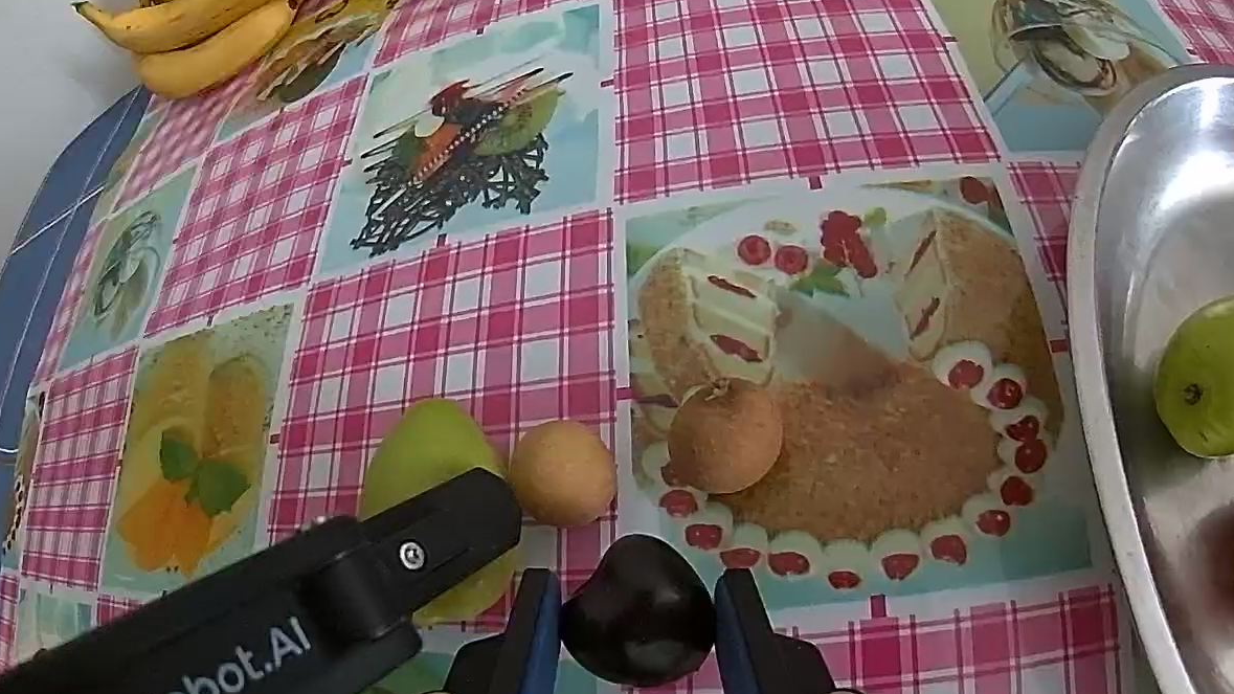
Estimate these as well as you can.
Tell me which of the shiny oval metal tray seen at <1157, 206> and the dark purple round fruit seen at <638, 624> sits nearer to the lens. Format: JSON
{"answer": "dark purple round fruit"}

In the real world, how wide is the dark purple round fruit seen at <638, 624>? Measure in centimeters. Format: JSON
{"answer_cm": 2.7}

